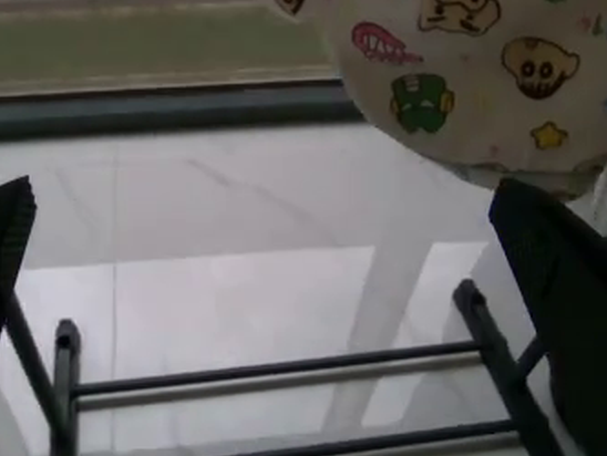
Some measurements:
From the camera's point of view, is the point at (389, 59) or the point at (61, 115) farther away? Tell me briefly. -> The farther one is the point at (61, 115).
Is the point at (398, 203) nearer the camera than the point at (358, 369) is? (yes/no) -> No.
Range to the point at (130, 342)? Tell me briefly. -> Maybe 0.999 m.
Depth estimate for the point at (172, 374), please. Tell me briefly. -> Maybe 0.971 m.
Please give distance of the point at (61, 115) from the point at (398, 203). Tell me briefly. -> The distance is about 0.784 m.
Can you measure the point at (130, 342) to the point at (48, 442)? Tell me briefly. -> I'd say 0.208 m.
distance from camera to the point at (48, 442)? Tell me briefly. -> 0.863 m or so.
